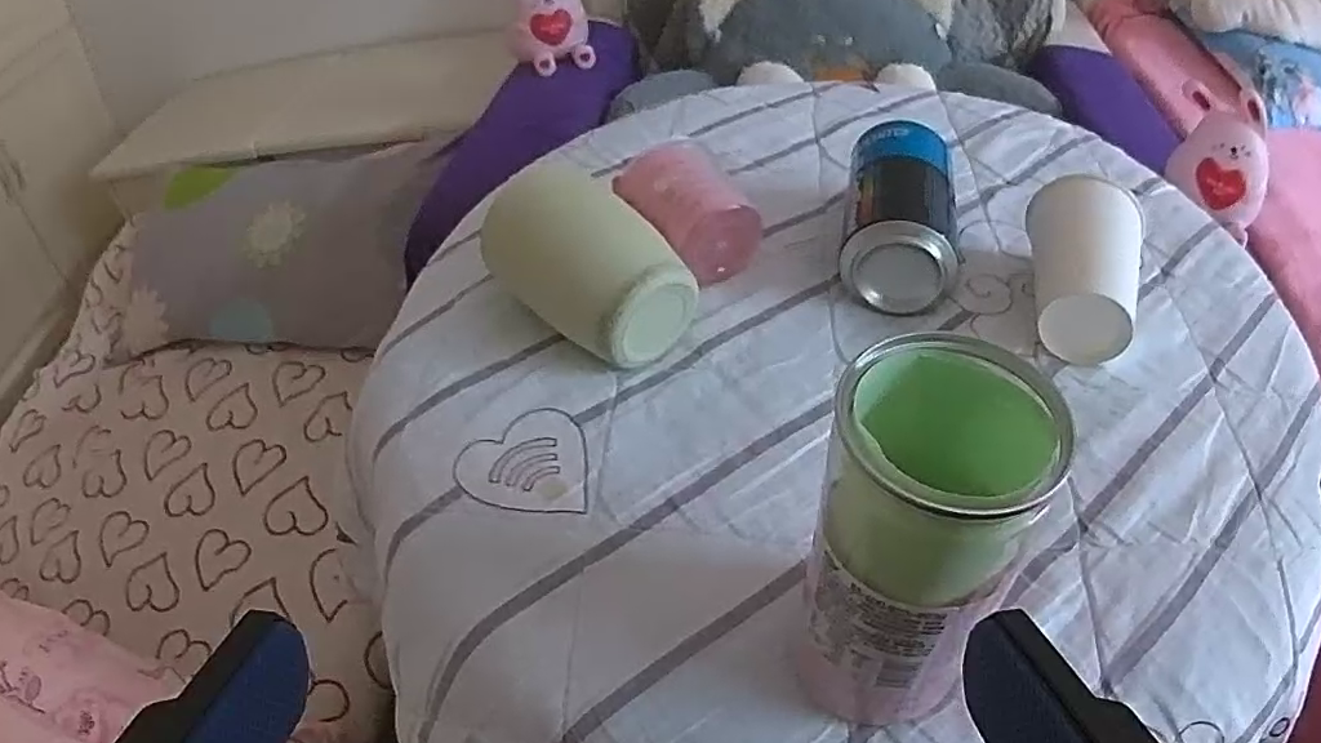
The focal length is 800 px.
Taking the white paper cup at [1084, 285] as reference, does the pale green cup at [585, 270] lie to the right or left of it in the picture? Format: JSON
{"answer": "left"}
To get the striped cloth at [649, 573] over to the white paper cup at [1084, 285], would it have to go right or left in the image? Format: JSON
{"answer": "right"}
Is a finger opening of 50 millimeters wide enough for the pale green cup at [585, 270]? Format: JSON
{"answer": false}
